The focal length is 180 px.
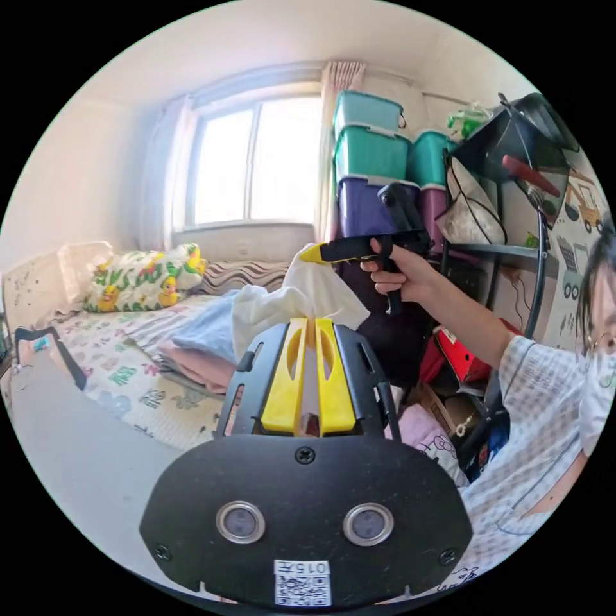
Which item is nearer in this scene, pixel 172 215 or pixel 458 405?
pixel 458 405

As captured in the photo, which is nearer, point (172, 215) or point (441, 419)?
point (441, 419)

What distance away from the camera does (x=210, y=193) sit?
168.9cm

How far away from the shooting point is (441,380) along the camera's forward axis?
0.721 metres

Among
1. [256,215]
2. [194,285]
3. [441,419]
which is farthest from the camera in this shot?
[256,215]

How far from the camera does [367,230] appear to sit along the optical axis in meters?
0.854

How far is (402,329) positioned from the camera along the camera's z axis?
0.936 metres

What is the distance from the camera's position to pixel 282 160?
148.0 centimetres

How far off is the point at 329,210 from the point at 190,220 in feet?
5.794

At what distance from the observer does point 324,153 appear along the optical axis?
1.123 m

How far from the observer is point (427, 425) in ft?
1.762

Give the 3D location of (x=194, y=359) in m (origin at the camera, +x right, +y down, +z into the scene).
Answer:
(-0.316, 0.125, 0.428)

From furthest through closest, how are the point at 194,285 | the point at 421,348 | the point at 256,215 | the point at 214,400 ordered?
1. the point at 256,215
2. the point at 194,285
3. the point at 421,348
4. the point at 214,400

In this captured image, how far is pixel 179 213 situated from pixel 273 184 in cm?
120.2

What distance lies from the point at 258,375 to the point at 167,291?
4.334 feet

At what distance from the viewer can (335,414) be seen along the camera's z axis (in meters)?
0.065

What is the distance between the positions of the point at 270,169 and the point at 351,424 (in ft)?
7.184

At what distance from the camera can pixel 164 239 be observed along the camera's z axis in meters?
1.536

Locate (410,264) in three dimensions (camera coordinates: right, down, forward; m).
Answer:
(0.125, -0.062, 0.199)

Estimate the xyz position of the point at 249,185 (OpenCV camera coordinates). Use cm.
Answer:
(-63.7, -137.7, 158.9)

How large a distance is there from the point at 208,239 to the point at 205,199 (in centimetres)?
65.6

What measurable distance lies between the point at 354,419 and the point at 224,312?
544 millimetres
